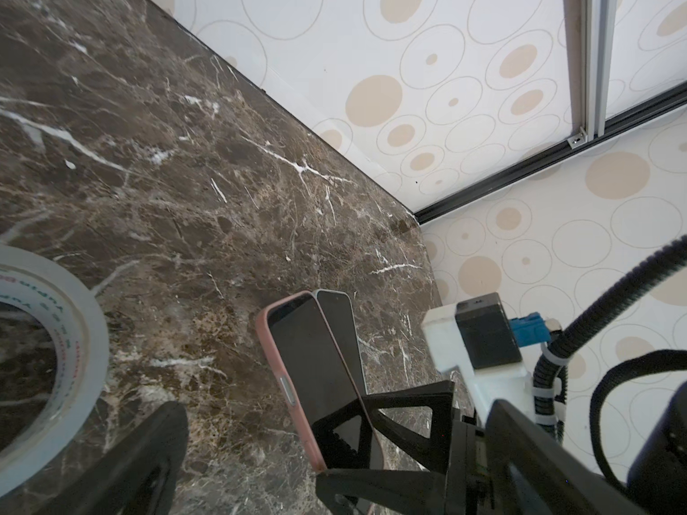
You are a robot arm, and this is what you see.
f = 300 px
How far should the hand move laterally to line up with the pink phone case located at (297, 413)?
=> About 2.3 cm to the left.
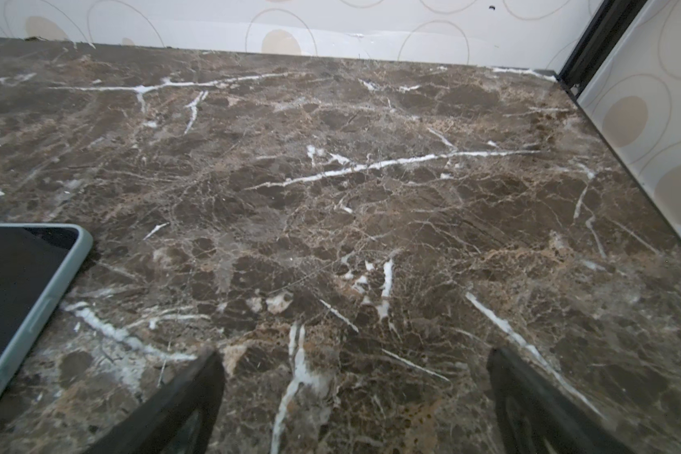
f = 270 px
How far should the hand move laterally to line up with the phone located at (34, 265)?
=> About 20.1 cm to the left.
